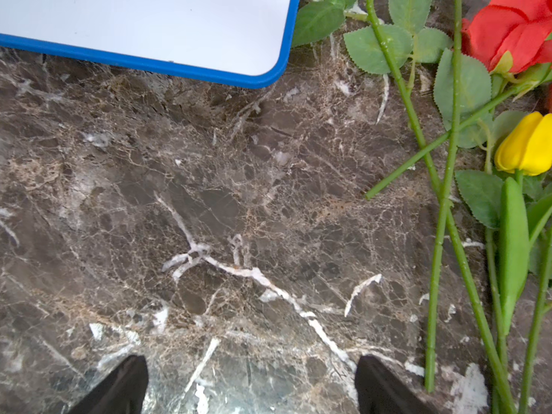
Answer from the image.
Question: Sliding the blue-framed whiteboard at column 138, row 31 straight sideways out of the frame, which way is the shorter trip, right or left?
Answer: left

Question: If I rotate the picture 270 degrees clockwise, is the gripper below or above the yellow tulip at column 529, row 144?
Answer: below

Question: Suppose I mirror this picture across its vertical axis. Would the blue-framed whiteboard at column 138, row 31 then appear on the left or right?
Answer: right

